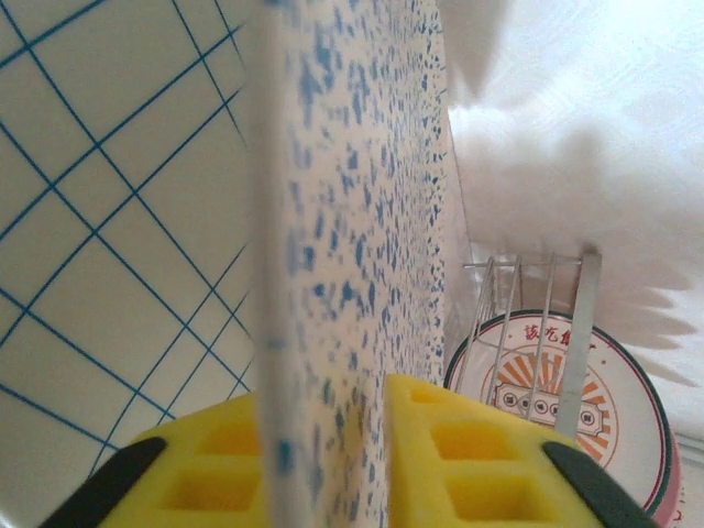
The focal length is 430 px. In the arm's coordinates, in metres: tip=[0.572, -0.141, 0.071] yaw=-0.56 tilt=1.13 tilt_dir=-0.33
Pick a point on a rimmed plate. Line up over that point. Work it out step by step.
Rimmed plate: at (622, 429)
Where the gripper would land: (180, 342)
Gap right in the picture: about 0.282 m
Gap up in the picture: about -0.176 m
Picture right, in the arm's axes = (cos(yaw), sin(yaw)) = (cos(-0.56), sin(-0.56)) = (0.847, -0.531)
Picture up, in the arm's axes = (-sin(yaw), cos(yaw)) = (0.531, 0.847)
Move = gap right * picture right + gap up * picture up = 0.282 * (0.847, -0.531) + (-0.176) * (0.531, 0.847) = (0.145, -0.299) m
Goal = tip + move = (0.572, -0.141) + (0.145, -0.299) = (0.717, -0.440) m
Length of the move = sqrt(0.145^2 + (-0.299)^2) = 0.332 m
Already lined up (within 0.02 m)? 0.332 >= 0.02, so no
